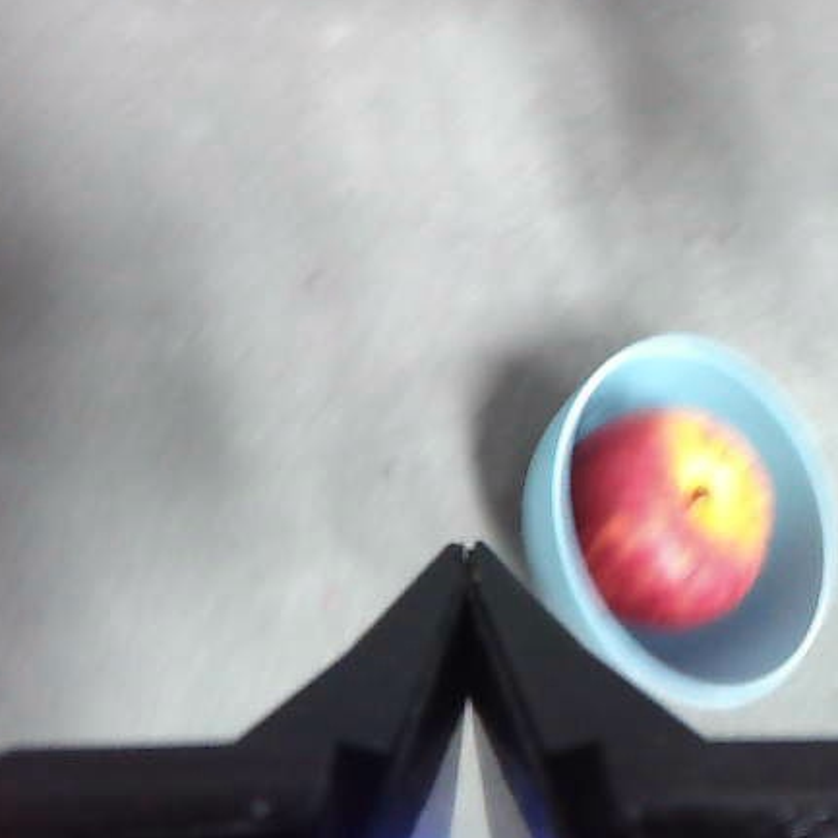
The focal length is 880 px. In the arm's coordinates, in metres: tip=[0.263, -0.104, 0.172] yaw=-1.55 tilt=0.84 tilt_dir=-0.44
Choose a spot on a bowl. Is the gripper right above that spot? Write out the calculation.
Bowl: pixel (790, 604)
Where the gripper would land: (233, 659)
Gap right in the image ≈ 0.185 m
Gap up in the image ≈ 0.020 m
Image right, in the arm's axes = (cos(yaw), sin(yaw)) = (cos(-1.55), sin(-1.55)) = (0.021, -1.000)
Image up, in the arm's axes = (-sin(yaw), cos(yaw)) = (1.000, 0.021)
Move = gap right × image right + gap up × image up = 0.185 × (0.021, -1.000) + 0.020 × (1.000, 0.021) = (0.024, -0.185) m
New position = tip + move = (0.263, -0.104) + (0.024, -0.185) = (0.287, -0.289) m
Length of the move = √(0.024² + (-0.185)²) = 0.187 m
Lined up (within 0.02 m)? 0.187 ≥ 0.02, so no
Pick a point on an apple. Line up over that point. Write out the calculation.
Apple: pixel (674, 515)
Where the gripper would land: (233, 659)
Gap right in the image ≈ 0.124 m
Gap up in the image ≈ 0.042 m
Image right, in the arm's axes = (cos(yaw), sin(yaw)) = (cos(-1.55), sin(-1.55)) = (0.021, -1.000)
Image up, in the arm's axes = (-sin(yaw), cos(yaw)) = (1.000, 0.021)
Move = gap right × image right + gap up × image up = 0.124 × (0.021, -1.000) + 0.042 × (1.000, 0.021) = (0.045, -0.123) m
New position = tip + move = (0.263, -0.104) + (0.045, -0.123) = (0.308, -0.227) m
Length of the move = √(0.045² + (-0.123)²) = 0.131 m
Lined up to begin with (within 0.02 m)? 0.131 ≥ 0.02, so no
